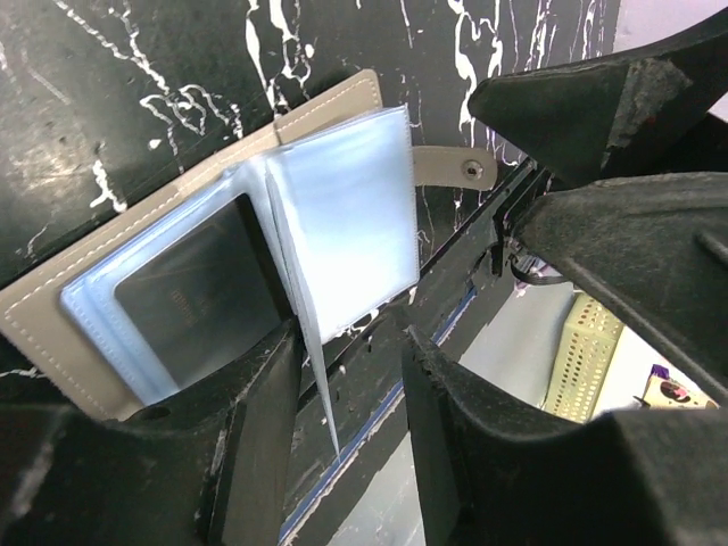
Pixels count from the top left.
How far does pixel [272, 438] lie from the point of view of this shot?
Answer:
Roughly 0.102 m
Pixel [338, 27] and pixel [41, 155]: distance?
Answer:
Roughly 0.118 m
Is pixel [41, 232] nearer the camera than pixel [482, 195], or is it the reverse?
Answer:
Pixel [41, 232]
Looking at this photo, what's the depth of pixel [338, 477]?
Answer:
Roughly 0.272 m
How far from the camera would you say pixel [338, 27] is?
Answer:
Roughly 0.175 m
